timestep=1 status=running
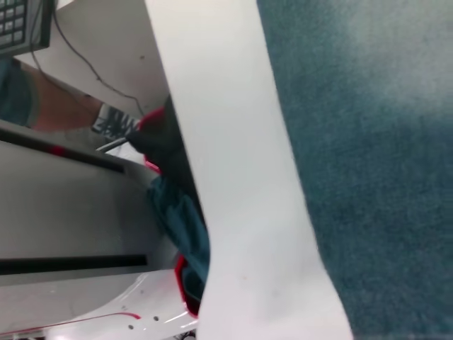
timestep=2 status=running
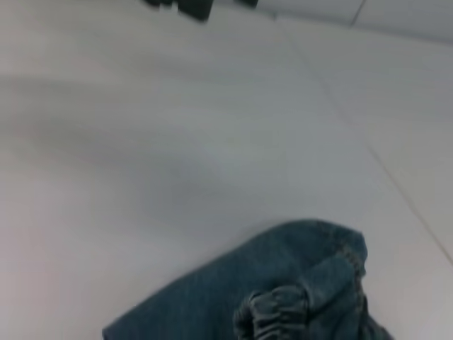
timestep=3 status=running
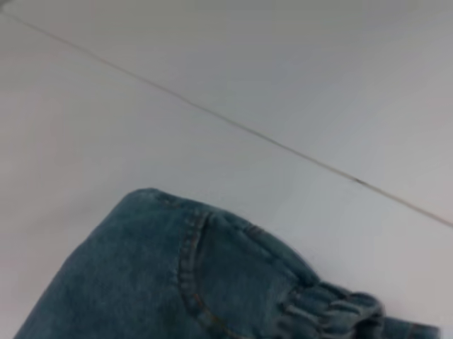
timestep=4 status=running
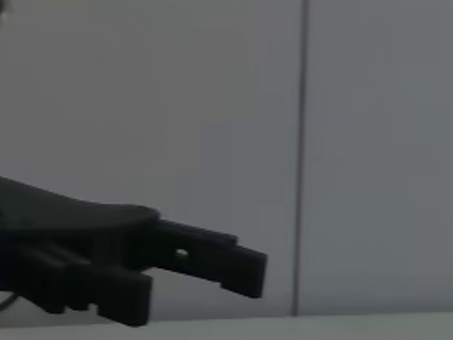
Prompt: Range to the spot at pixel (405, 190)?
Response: Looks like 92.5 cm.

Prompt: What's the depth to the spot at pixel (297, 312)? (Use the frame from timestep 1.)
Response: Somewhere near 21.4 cm.

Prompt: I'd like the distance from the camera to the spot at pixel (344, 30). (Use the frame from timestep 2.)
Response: The depth is 92.6 cm.

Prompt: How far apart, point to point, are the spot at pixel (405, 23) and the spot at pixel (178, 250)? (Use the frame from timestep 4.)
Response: It's about 46.3 cm.

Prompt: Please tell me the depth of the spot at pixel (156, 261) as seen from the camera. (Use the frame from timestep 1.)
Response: Maybe 63.5 cm.

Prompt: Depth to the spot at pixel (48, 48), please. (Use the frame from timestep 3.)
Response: Approximately 63.8 cm.

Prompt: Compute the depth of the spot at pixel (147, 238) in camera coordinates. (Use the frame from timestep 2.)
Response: Estimated at 37.5 cm.

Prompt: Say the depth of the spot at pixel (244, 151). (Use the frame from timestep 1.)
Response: 23.9 cm.

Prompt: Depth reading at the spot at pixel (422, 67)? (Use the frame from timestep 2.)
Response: 90.2 cm from the camera.

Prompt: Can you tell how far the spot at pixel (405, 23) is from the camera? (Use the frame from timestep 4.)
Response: It's about 89.3 cm away.

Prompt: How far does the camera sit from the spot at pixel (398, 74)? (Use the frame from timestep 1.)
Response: Close to 21.6 cm.

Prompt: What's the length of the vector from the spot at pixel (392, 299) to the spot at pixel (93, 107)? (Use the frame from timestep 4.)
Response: I'd say 31.8 cm.

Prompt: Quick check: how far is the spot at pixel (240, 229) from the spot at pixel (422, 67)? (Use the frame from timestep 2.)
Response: My estimate is 68.2 cm.

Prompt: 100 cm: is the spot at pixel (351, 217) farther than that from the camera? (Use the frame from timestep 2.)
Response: no

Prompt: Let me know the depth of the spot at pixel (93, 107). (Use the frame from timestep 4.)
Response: It's roughly 85.1 cm from the lens.

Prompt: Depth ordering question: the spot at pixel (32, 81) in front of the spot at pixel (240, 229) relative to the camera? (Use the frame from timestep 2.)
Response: no

